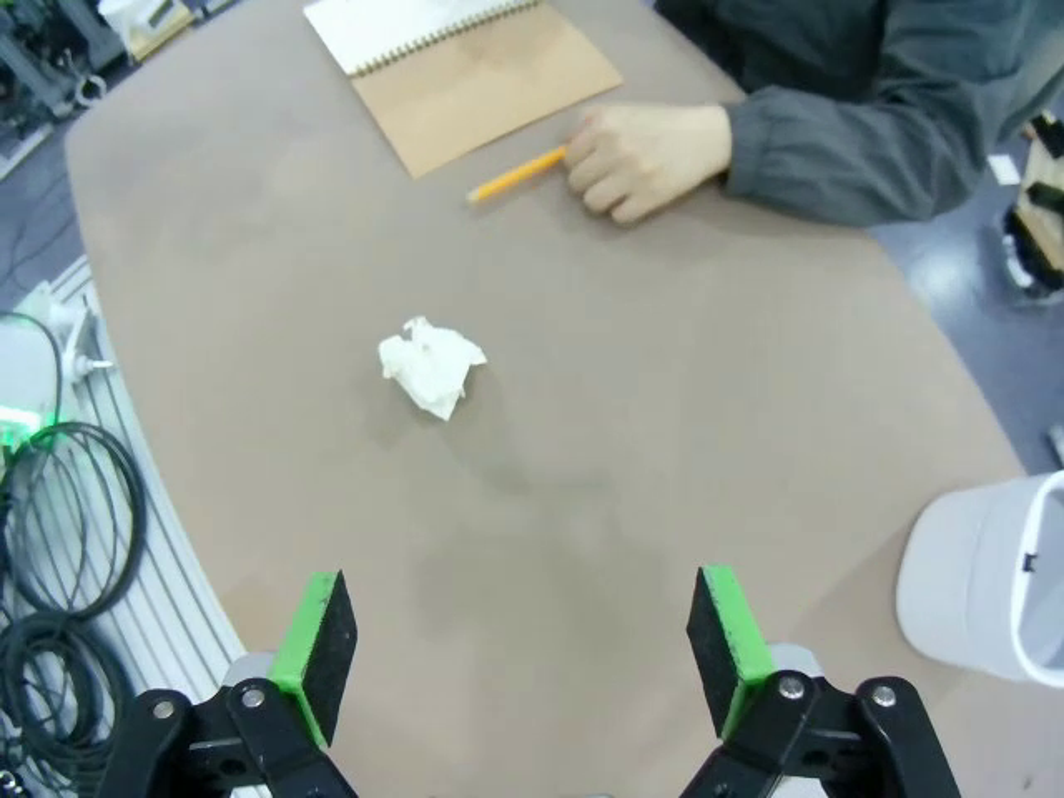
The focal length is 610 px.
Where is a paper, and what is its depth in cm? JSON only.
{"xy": [429, 361], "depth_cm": 38.8}
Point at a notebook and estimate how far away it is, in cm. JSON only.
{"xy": [368, 34], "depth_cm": 49.2}
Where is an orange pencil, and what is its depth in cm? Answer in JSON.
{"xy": [556, 157], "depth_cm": 44.0}
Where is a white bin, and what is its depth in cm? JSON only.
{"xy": [981, 581], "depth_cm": 28.2}
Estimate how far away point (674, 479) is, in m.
0.40
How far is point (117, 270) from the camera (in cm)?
45.0
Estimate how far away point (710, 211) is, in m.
0.45
